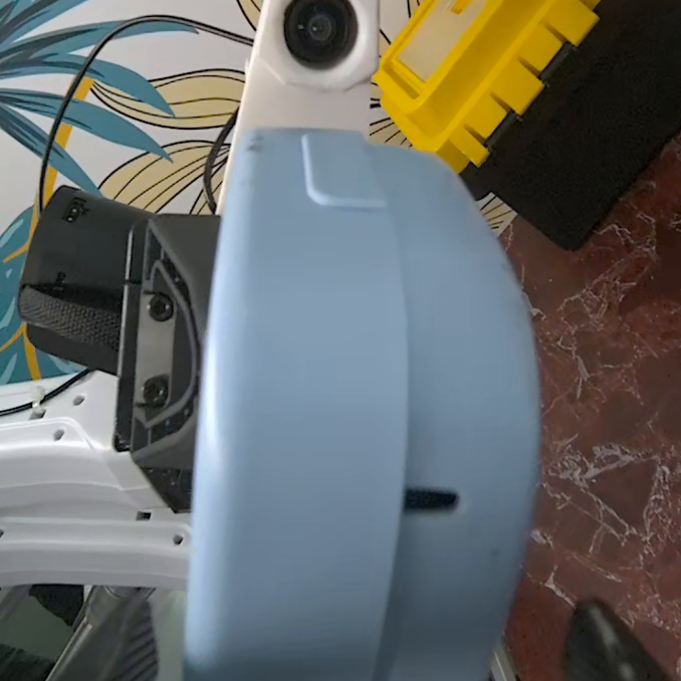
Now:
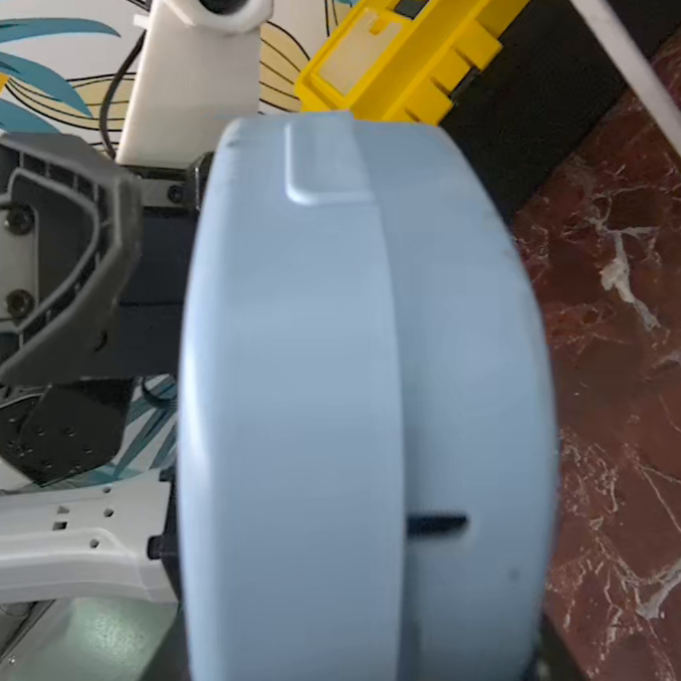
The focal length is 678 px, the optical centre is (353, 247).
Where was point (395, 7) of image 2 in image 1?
out of view
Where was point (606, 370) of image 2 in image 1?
out of view
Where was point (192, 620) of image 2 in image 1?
on the gripper
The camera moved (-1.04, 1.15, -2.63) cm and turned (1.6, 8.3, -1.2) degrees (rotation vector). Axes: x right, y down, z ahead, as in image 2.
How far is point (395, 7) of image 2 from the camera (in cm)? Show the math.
Same point in image 1: out of view, so can't triangulate
Depth by eye ≈ 55.6 cm
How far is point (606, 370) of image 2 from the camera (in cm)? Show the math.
Same point in image 1: out of view, so can't triangulate
Depth by eye ≈ 44.4 cm
